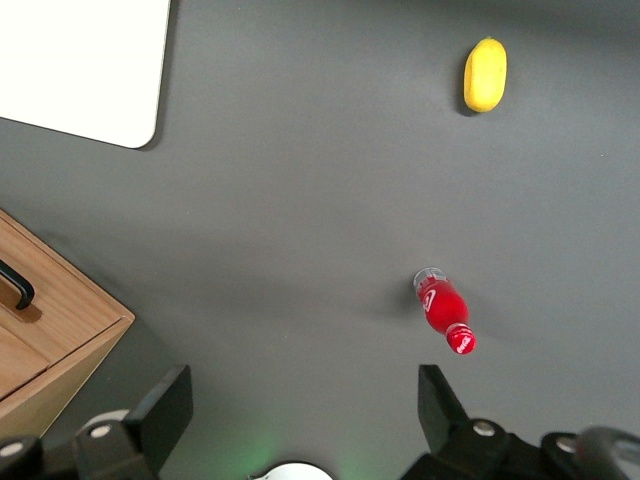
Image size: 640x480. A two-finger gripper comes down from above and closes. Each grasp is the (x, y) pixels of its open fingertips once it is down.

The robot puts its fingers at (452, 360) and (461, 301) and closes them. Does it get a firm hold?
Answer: Yes

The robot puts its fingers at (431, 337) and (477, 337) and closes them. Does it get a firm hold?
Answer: Yes

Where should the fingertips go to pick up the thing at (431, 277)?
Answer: [[432, 336], [478, 326]]

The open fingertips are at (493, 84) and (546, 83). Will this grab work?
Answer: No

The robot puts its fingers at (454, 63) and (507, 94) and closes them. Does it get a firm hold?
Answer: Yes

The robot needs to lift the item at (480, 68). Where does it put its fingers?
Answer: [[455, 78], [507, 77]]

